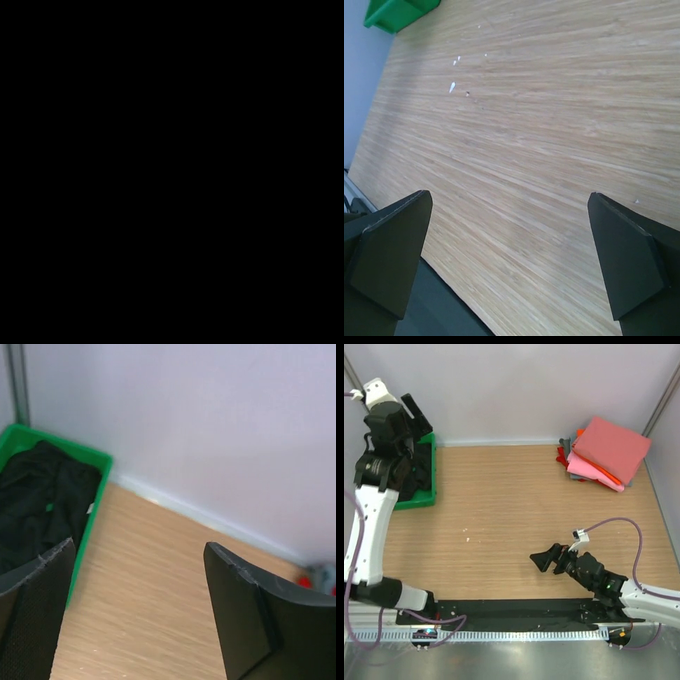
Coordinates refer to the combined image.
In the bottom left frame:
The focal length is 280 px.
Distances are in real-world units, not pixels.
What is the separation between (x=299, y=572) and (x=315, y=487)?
28.6cm

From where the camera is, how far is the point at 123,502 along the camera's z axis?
0.669 metres

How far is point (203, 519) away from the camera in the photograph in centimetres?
72.7

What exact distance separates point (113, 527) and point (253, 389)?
1.290ft

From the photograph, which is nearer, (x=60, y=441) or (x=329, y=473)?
(x=329, y=473)

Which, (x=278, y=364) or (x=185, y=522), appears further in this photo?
(x=185, y=522)

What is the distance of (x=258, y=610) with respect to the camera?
0.086 metres

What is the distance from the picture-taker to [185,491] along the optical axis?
2.249 feet

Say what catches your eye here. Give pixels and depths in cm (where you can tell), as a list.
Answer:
- crumpled black t-shirt (35, 501): 55.9 cm
- green tray (97, 509)

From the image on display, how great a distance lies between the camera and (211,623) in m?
0.605

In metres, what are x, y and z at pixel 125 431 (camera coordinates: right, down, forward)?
(-0.090, -0.170, 0.578)

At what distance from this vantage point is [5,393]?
0.518 m

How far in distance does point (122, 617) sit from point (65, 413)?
44.6 cm

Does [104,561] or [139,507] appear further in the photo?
[139,507]

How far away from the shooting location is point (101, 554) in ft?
1.934

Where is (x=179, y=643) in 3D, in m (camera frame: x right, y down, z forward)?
(0.023, 0.269, 0.561)

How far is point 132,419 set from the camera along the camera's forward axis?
54.7 centimetres

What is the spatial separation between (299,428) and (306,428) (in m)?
0.010
